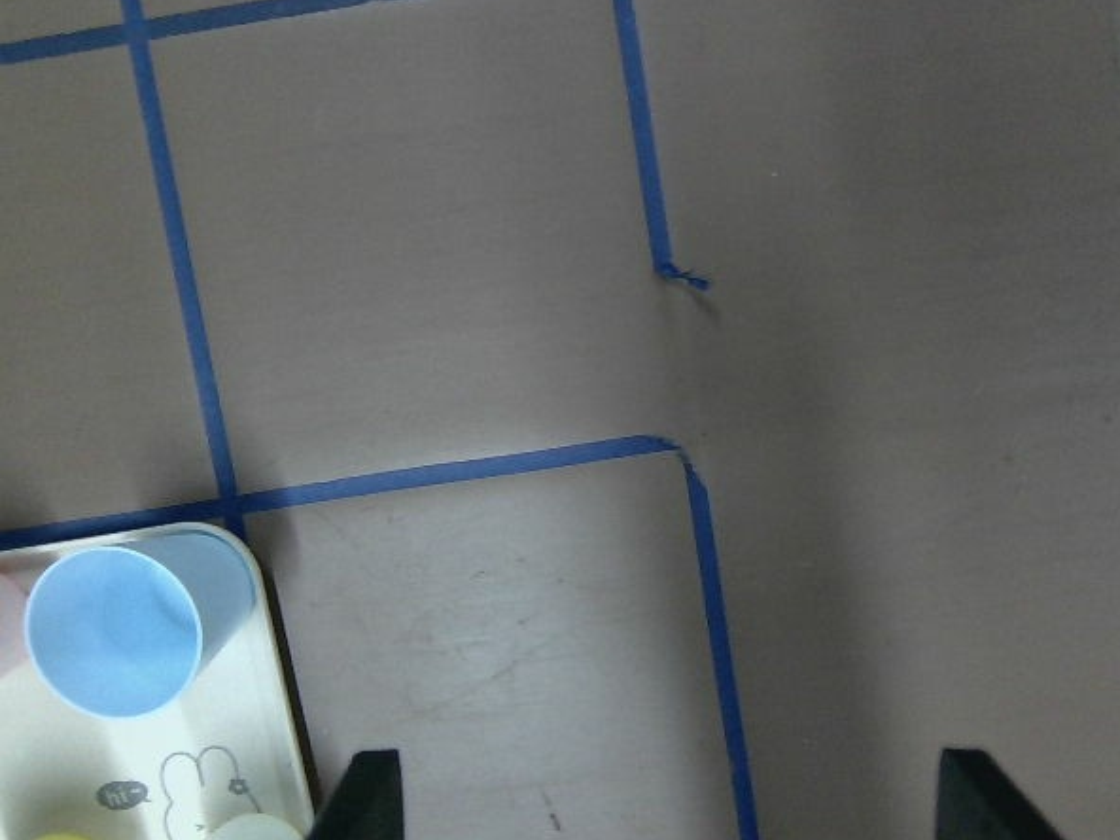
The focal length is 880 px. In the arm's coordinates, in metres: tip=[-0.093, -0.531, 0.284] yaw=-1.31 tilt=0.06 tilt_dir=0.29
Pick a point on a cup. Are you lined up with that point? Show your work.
Cup: at (127, 619)
Spot straight below the gripper: (640, 530)
Offset right in the image ~ -0.255 m
Offset up in the image ~ -0.037 m
Image right, in the arm's axes = (cos(yaw), sin(yaw)) = (cos(-1.31), sin(-1.31)) = (0.258, -0.966)
Image up, in the arm's axes = (-sin(yaw), cos(yaw)) = (0.966, 0.258)
Move = offset right * image right + offset up * image up = -0.255 * (0.258, -0.966) + (-0.037) * (0.966, 0.258) = (-0.102, 0.237) m
Target = tip + move = (-0.093, -0.531) + (-0.102, 0.237) = (-0.195, -0.294) m
Length of the move = sqrt((-0.102)**2 + 0.237**2) = 0.258 m
Lined up (within 0.02 m)? 0.258 >= 0.02, so no
